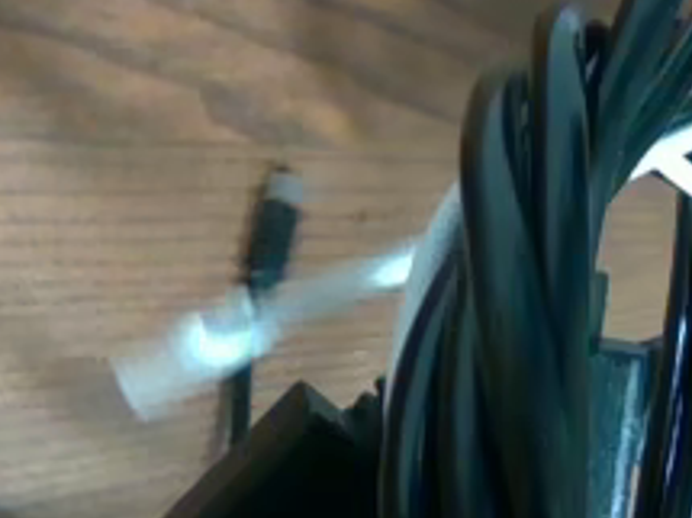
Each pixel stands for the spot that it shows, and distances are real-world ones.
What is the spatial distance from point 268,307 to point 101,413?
4.8 centimetres

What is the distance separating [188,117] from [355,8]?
0.057 meters

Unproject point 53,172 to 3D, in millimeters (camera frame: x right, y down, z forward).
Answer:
(-56, -17, 219)

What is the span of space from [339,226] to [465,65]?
0.063 metres

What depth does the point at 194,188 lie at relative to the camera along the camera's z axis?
241 millimetres

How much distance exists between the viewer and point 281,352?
0.262 m

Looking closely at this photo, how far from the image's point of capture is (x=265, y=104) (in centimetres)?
25.1

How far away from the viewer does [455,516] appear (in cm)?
8.3

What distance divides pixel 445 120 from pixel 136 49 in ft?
0.316

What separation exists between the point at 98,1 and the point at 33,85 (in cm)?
2.2

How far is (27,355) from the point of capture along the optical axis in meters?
0.218

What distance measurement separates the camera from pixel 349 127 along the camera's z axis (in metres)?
0.270

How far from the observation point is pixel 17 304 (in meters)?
0.216

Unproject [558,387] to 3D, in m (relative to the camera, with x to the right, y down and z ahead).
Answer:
(0.017, 0.010, 0.083)

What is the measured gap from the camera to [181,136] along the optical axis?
0.780ft

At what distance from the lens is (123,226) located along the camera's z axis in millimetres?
230

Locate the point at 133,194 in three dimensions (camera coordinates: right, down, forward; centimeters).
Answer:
(-4.3, -1.3, 23.1)
